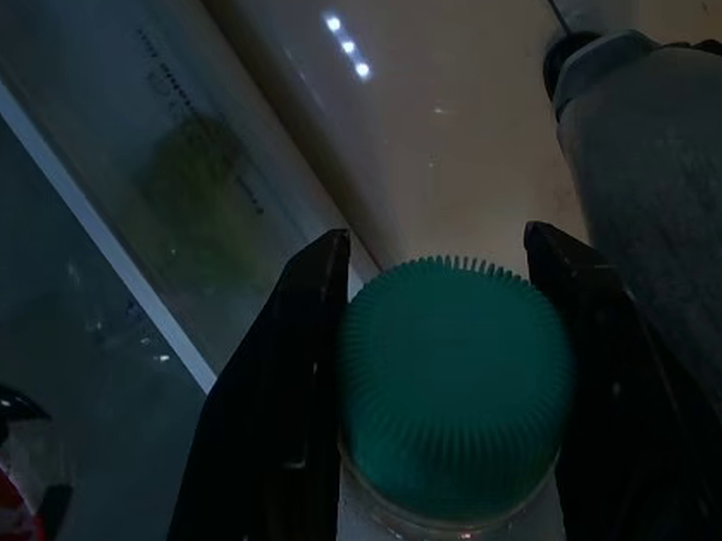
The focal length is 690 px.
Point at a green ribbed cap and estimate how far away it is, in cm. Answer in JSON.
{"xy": [454, 348], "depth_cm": 8.0}
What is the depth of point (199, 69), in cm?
60.1
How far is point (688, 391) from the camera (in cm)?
7.4
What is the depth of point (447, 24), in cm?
62.5
